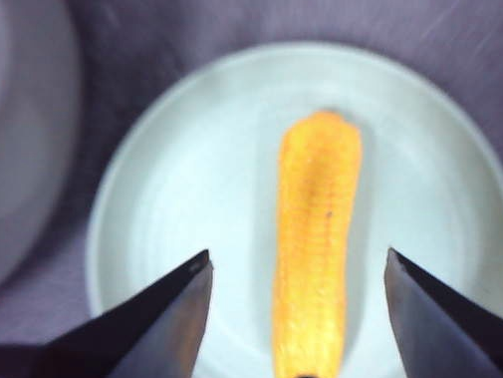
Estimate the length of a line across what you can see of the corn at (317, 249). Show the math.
Physical size ≈ 3.0 cm
Opposite edges: (278, 248), (346, 251)
Size in pixels = √((346 - 278)² + (251 - 248)²) = 68 px
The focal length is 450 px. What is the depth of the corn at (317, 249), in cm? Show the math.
Distance = focal length × physical size / size in pixels = 450 × 3.0 / 68 = 19.9 cm
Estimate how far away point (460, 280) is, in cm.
22.3
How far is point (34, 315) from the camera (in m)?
0.235
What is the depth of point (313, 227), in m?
0.196
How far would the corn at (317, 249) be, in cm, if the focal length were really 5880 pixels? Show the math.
Distance = focal length × physical size / size in pixels = 5880 × 3.0 / 68 = 259.4 cm
